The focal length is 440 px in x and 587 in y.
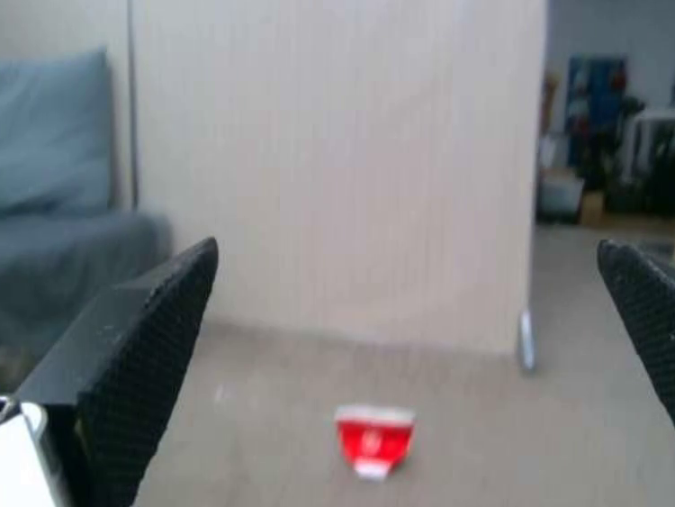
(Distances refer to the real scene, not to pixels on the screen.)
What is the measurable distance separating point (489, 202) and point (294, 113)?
0.630 meters

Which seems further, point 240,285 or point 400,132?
point 240,285

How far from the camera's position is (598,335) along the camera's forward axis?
144.9 cm

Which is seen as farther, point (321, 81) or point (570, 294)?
point (570, 294)

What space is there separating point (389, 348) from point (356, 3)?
78.3cm

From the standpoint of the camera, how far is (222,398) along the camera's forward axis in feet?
3.548

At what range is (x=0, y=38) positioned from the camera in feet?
5.112

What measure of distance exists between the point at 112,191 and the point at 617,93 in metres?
4.635

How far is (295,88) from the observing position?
1363mm

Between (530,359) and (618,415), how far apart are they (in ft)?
0.872

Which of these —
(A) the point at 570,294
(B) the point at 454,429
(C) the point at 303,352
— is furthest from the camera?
(A) the point at 570,294

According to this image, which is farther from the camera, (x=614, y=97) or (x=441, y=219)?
(x=614, y=97)

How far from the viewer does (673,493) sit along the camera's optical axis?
743mm

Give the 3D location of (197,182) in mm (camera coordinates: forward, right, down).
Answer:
(1497, -463, -179)

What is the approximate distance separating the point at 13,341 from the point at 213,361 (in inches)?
17.96

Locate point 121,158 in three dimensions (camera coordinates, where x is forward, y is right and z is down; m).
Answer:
(1.545, -0.733, -0.246)

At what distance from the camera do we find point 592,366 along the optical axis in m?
1.226

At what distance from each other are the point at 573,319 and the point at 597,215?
297.6 cm

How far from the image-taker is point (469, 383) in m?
1.144

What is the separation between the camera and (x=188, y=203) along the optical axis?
1.517 m

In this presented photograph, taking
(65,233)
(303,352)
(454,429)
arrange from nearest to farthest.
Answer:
(454,429), (65,233), (303,352)

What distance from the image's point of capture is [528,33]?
3.827 feet

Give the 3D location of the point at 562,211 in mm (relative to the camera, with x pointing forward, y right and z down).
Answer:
(3703, 1979, -277)
